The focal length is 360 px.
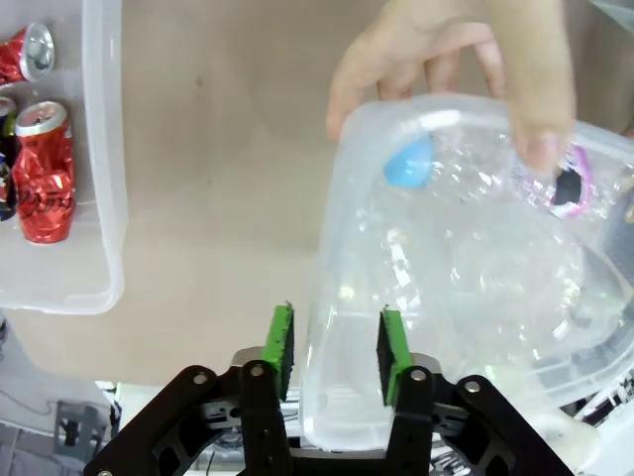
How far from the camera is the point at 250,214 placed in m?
0.34

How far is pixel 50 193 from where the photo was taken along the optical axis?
0.840 ft

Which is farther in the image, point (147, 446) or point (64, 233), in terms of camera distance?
point (64, 233)

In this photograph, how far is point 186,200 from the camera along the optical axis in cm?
32.0

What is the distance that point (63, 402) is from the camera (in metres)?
1.79

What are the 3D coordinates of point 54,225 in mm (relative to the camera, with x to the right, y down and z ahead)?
(-243, -16, 271)

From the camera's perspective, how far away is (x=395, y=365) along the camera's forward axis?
0.381 feet

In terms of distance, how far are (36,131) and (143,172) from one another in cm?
10.9

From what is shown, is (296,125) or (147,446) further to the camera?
(296,125)

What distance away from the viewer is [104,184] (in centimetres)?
21.0

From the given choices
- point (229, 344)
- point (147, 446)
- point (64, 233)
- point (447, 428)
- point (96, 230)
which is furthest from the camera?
point (229, 344)

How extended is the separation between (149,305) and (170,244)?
98mm

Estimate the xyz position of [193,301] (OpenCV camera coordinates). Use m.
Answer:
(-0.142, 0.067, 0.394)

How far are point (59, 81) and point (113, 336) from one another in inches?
12.68

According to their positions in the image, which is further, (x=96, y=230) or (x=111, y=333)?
(x=111, y=333)

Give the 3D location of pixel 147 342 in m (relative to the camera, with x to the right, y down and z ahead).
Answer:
(-0.223, 0.130, 0.424)

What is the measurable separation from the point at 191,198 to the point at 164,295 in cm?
13.1

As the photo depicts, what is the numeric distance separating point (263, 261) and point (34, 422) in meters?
3.00

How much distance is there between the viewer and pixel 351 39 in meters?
0.26

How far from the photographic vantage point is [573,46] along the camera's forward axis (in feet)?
0.88

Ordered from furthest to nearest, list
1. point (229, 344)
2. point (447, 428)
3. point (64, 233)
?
point (229, 344) > point (64, 233) > point (447, 428)

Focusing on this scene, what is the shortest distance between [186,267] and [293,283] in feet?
0.39

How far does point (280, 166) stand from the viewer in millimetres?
315
